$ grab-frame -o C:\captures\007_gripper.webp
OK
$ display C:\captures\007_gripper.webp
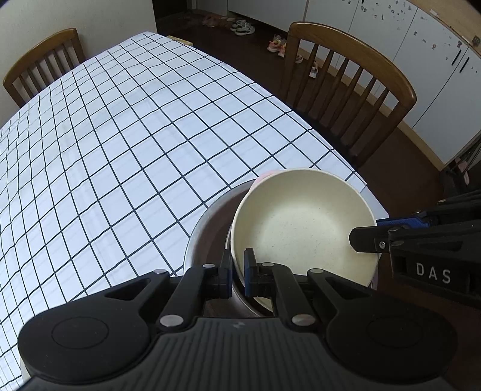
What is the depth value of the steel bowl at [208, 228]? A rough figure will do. 20 cm
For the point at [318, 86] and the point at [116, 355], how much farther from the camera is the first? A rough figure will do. 64 cm
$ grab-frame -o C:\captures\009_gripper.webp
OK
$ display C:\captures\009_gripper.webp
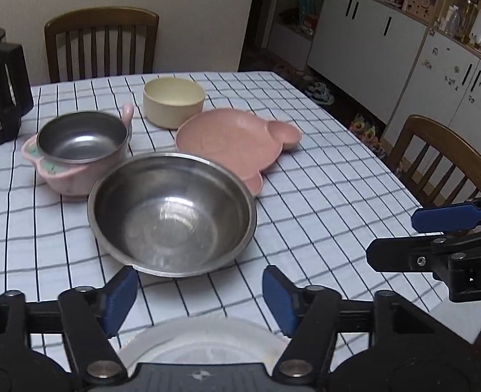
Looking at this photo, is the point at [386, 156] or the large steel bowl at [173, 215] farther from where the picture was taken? the point at [386, 156]
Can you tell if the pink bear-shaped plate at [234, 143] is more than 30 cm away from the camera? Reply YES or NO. YES
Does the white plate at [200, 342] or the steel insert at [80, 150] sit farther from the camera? the steel insert
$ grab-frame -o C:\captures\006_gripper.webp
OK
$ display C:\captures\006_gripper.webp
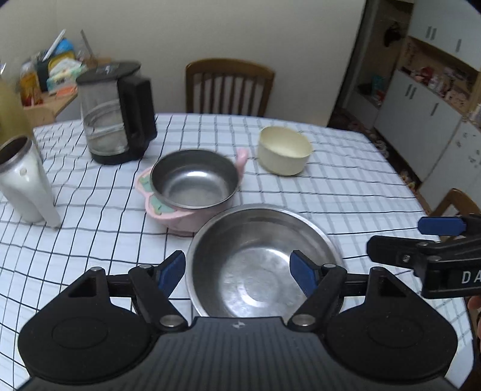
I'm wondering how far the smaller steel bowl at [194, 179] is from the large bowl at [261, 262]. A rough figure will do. 16 cm
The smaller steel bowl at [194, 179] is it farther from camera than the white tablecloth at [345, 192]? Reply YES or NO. NO
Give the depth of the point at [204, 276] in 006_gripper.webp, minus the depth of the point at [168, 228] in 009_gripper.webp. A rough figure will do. -15 cm
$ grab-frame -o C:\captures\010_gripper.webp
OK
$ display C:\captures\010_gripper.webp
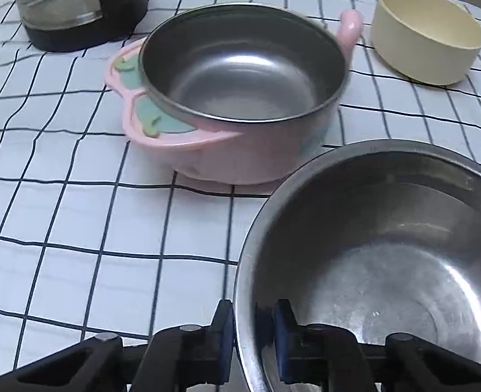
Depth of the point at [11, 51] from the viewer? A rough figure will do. 33 cm
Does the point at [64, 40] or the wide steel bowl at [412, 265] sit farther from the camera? the point at [64, 40]
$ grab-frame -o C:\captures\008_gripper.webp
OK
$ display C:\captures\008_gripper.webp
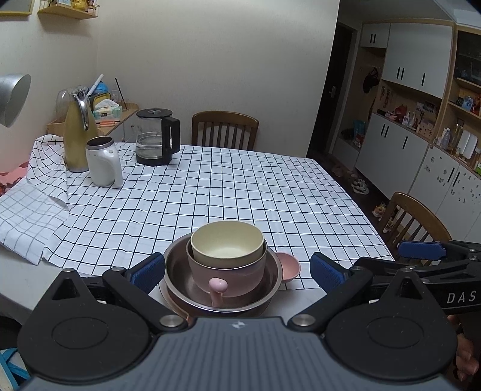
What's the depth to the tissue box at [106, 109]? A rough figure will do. 98 cm
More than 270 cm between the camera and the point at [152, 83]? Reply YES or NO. NO
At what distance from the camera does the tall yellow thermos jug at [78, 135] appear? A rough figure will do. 57 cm
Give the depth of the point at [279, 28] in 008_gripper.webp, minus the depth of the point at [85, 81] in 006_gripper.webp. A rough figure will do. 88 cm
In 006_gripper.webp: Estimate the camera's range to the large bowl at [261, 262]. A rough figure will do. 30 cm
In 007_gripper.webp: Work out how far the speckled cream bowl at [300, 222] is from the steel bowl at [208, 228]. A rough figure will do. 8 cm
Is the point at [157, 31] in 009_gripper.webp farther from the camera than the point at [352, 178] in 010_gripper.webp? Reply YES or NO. YES
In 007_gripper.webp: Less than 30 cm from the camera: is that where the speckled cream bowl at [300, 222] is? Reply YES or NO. YES
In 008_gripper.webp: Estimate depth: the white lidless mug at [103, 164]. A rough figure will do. 54 cm
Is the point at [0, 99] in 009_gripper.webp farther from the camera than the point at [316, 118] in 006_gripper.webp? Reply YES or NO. NO
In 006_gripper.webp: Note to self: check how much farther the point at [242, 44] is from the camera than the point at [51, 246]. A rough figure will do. 67 cm
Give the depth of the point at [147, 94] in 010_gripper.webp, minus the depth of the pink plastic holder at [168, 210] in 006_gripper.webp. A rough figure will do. -6 cm
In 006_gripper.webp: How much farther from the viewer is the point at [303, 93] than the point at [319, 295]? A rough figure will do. 109 cm
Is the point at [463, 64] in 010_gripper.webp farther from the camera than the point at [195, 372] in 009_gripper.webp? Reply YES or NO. YES
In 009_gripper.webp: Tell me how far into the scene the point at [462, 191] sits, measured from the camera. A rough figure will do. 167 cm
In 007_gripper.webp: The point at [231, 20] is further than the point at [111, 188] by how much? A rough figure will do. 157 cm
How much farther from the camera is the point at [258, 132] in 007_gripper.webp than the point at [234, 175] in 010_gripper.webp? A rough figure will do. 10 cm
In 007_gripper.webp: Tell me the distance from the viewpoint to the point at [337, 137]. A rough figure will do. 75 cm
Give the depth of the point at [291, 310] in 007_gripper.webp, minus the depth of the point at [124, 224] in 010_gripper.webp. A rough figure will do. -16 cm
